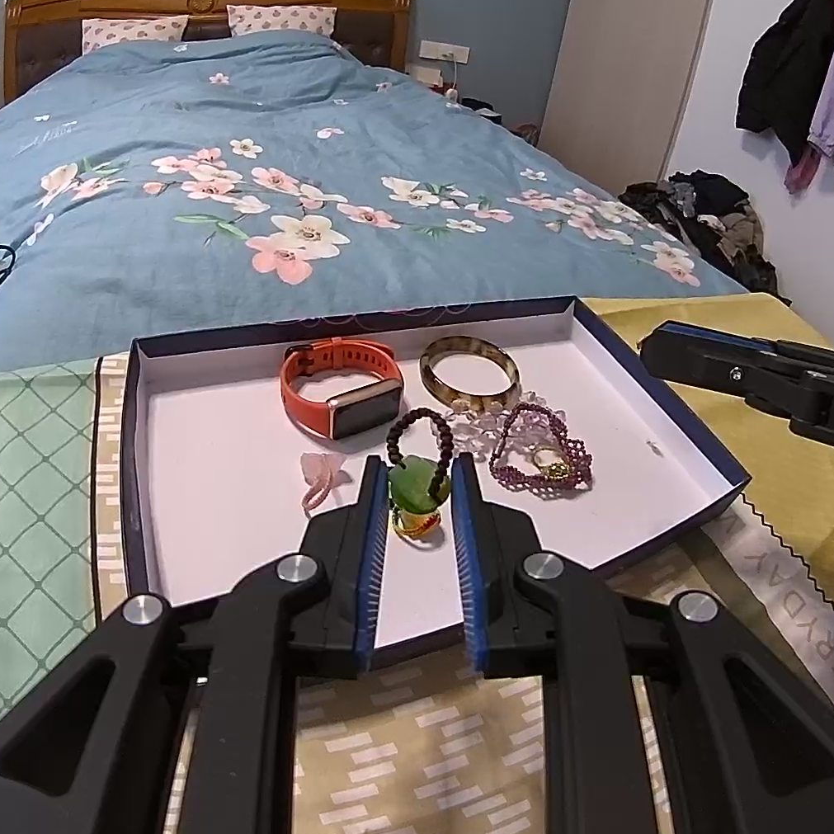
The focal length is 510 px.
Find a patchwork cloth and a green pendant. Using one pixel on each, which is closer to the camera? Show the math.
Patchwork cloth: pixel (0, 488), depth: about 17.9 cm
Green pendant: pixel (408, 481), depth: about 12.4 cm
Comparison: 12.4 < 17.9
Answer: green pendant
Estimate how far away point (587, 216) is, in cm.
86.9
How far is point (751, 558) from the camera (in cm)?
22.0
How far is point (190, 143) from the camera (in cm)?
74.0
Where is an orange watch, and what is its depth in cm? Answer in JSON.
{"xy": [358, 410], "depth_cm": 24.7}
